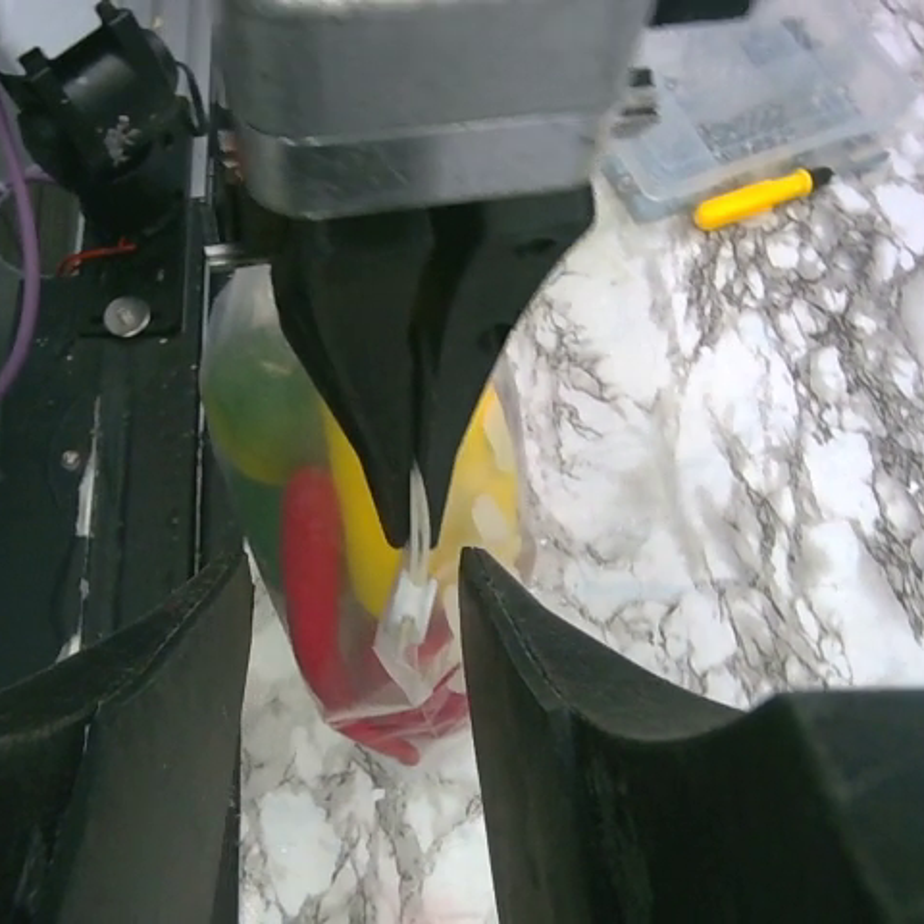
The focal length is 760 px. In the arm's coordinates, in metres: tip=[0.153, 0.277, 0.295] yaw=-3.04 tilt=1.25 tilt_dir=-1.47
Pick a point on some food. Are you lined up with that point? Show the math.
Food: at (312, 559)
Going straight down, the gripper lands at: (371, 663)
Offset right in the picture ≈ -0.023 m
Offset up in the picture ≈ 0.041 m
Picture right, in the arm's axes = (cos(yaw), sin(yaw)) = (cos(-3.04), sin(-3.04)) = (-0.995, -0.101)
Picture up, in the arm's axes = (-sin(yaw), cos(yaw)) = (0.101, -0.995)
Move = offset right × picture right + offset up × picture up = -0.023 × (-0.995, -0.101) + 0.041 × (0.101, -0.995) = (0.027, -0.038) m
New position = tip + move = (0.153, 0.277) + (0.027, -0.038) = (0.180, 0.239) m
Distance to move = √(0.027² + (-0.038)²) = 0.047 m
Lined up (within 0.02 m)? 0.047 ≥ 0.02, so no
